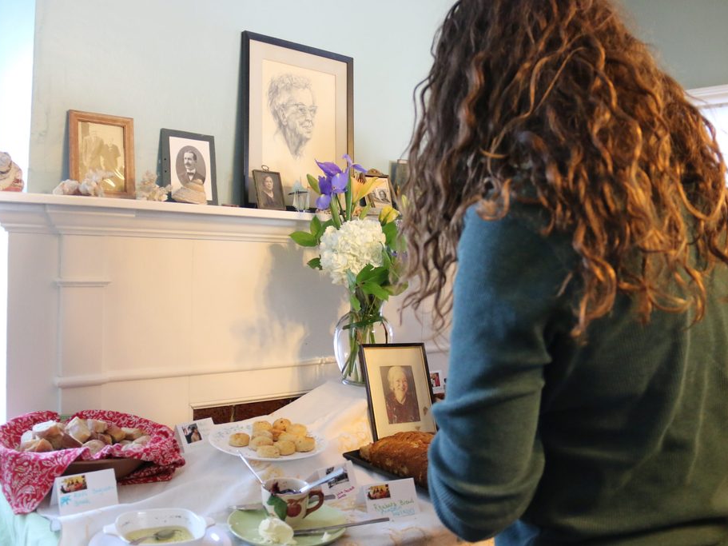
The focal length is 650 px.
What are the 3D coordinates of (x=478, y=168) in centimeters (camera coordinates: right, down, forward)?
(13, -12, 72)

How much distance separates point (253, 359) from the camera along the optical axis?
1826mm

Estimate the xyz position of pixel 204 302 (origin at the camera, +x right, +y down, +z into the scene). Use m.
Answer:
(-0.43, 0.08, 1.73)

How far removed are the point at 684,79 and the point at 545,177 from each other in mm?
2933

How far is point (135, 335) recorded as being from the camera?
1.61m

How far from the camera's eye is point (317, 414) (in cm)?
169

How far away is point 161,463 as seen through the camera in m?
1.29

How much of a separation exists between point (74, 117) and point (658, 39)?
2.77m

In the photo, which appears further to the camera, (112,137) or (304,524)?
(112,137)

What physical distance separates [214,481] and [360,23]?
1.63m

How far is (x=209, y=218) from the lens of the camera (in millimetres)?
1698

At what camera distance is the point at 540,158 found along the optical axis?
64 centimetres

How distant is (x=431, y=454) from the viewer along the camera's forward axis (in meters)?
0.71

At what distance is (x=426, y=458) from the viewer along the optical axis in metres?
1.28

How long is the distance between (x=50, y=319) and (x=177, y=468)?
47 cm

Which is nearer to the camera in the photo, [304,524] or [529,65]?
[529,65]

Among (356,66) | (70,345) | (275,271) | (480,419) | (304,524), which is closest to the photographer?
(480,419)

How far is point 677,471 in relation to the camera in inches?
27.1

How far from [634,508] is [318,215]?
132 centimetres

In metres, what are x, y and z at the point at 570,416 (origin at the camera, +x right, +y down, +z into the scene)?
(0.22, 0.15, 0.69)

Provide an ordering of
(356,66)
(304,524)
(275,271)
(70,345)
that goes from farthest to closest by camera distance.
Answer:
(356,66), (275,271), (70,345), (304,524)

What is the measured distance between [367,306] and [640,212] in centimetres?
120

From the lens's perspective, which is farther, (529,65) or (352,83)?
(352,83)
